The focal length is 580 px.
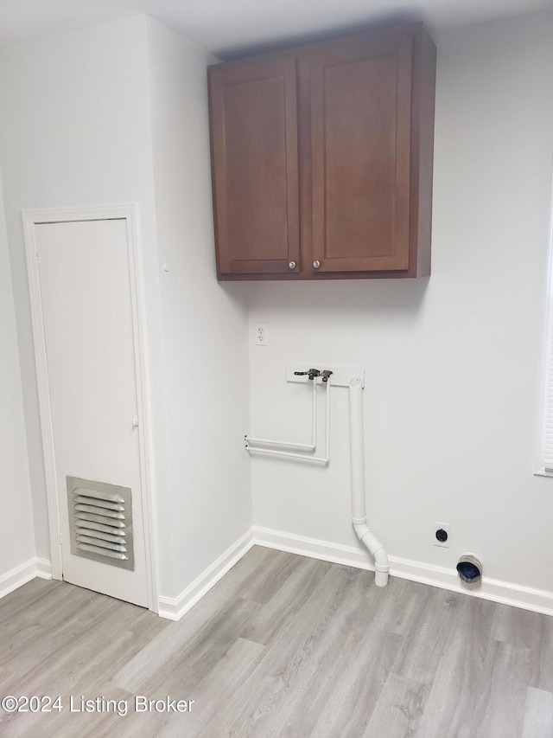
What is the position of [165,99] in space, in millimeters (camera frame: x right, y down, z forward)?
(-442, -1069, 2291)

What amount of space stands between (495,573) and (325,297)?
1500 millimetres

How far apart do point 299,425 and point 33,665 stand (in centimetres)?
156

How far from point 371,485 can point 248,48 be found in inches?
82.2

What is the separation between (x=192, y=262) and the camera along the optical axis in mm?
2523

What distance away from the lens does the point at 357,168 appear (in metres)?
2.30

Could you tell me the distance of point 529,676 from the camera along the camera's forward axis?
7.09 ft

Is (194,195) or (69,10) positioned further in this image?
(194,195)

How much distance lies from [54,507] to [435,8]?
2710mm

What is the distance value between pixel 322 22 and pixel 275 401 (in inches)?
67.7

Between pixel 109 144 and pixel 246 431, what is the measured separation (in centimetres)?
155

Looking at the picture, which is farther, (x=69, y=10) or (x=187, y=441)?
(x=187, y=441)

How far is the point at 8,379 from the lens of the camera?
274 centimetres

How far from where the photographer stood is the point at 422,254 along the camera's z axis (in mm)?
2361

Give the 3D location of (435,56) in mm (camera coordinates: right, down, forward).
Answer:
(660, -1291, 2383)

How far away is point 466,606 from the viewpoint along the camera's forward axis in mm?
2598

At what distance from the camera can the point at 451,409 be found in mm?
2609

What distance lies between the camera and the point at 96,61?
7.45 ft

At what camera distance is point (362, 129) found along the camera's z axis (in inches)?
89.2

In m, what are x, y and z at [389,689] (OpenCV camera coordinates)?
(0.42, 1.18, 2.12)

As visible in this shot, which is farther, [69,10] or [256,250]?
[256,250]
